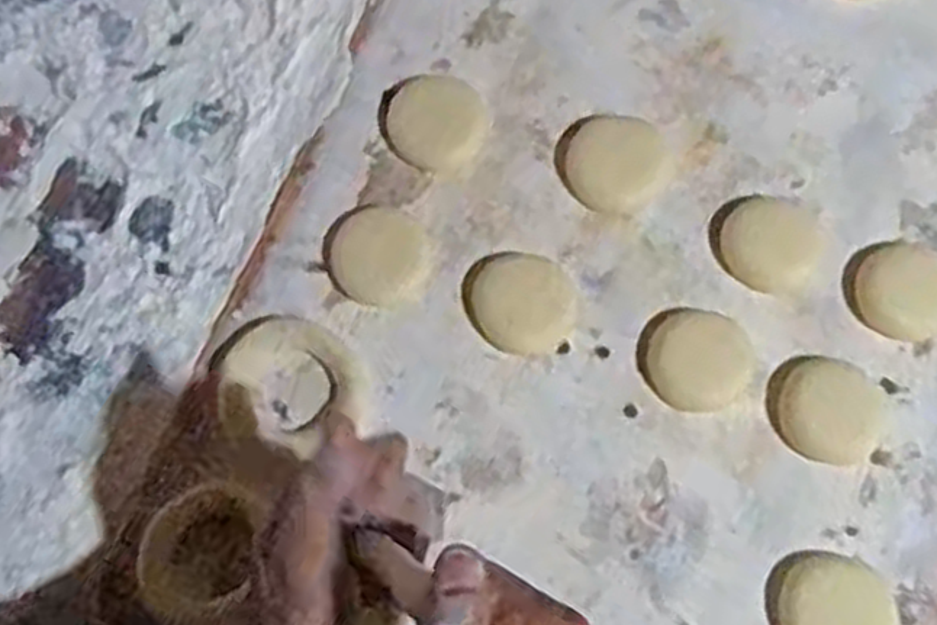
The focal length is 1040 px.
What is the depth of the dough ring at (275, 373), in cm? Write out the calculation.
Edge pixels: (210, 376), (367, 376)
Real span ≈ 8.3 cm
Span in the image = 367 − 210 = 157 px
Depth = focal length × real span ÷ span in the image = 1040 × 8.3 ÷ 157 = 55.0 cm
